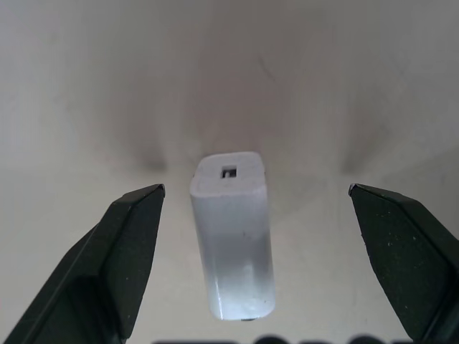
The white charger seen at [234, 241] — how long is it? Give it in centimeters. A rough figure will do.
approximately 6 cm
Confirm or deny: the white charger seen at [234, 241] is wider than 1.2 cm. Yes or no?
yes
